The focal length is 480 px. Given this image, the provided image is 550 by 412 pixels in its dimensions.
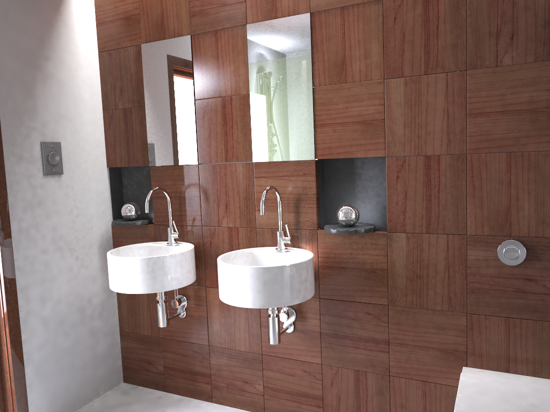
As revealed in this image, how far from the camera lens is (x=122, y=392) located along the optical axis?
8.84 ft

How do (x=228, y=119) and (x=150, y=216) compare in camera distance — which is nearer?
(x=228, y=119)

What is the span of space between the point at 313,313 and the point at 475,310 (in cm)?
70

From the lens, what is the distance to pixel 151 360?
2698 millimetres

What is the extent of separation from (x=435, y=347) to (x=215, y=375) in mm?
1157

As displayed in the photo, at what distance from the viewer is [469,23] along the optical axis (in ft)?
5.87

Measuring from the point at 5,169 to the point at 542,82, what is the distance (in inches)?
88.1

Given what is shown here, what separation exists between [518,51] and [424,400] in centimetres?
144

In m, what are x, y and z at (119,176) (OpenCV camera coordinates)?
(-0.91, -0.17, 2.78)

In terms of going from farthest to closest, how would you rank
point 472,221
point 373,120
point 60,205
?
point 60,205, point 373,120, point 472,221

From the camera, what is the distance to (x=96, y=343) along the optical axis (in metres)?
2.64

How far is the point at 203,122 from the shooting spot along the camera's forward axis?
2369mm

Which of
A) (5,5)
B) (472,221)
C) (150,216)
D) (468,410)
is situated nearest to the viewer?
(468,410)

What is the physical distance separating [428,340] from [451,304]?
0.61 ft

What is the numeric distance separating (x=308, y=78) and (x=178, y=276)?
108 centimetres

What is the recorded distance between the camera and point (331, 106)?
207cm

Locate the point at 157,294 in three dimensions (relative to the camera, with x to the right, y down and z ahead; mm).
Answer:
(-589, 443, 2389)

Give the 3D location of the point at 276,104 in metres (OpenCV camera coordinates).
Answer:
(0.01, -0.46, 2.18)

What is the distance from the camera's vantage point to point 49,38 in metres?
2.35

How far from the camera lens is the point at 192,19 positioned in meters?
2.33

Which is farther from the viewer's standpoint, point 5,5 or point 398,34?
point 5,5

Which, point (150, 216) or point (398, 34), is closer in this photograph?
point (398, 34)

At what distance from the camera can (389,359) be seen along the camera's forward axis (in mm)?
2076
